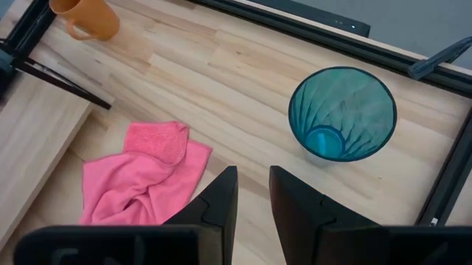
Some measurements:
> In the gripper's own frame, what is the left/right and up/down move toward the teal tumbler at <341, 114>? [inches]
right by 5.2 inches and down by 1.2 inches
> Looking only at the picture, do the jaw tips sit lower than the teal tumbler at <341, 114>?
yes
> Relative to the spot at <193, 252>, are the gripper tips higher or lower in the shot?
higher
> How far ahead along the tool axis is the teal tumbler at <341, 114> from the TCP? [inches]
around 8.2 inches
